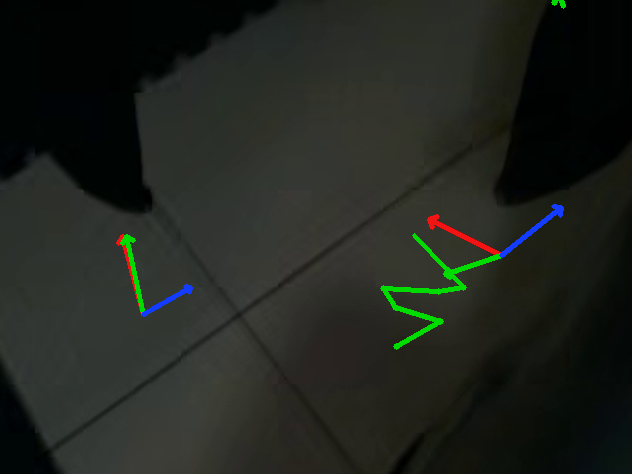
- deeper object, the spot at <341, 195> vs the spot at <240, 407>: The spot at <341, 195>.
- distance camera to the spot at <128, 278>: 597 mm.
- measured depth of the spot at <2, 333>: 573 mm.
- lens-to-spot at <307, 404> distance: 532 mm.
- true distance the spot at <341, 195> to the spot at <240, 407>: 243 mm.
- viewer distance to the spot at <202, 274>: 597 mm.
